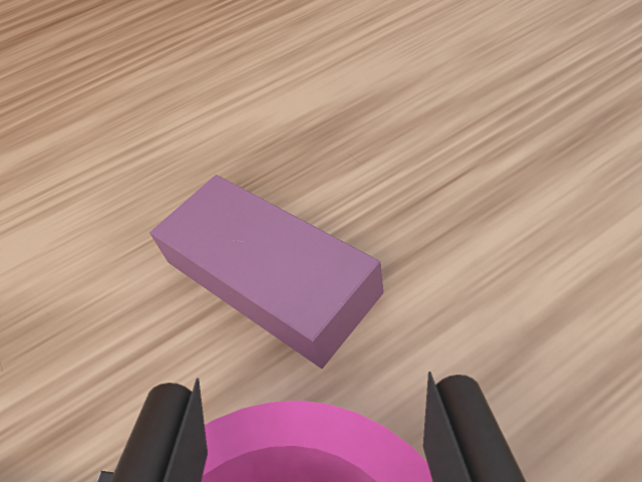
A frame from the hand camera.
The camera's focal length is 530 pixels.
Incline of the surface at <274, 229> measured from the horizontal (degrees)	0°
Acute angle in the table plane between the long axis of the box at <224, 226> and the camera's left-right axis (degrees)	39°
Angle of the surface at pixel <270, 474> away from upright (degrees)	0°
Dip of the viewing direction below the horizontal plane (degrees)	50°
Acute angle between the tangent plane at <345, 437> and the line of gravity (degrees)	90°
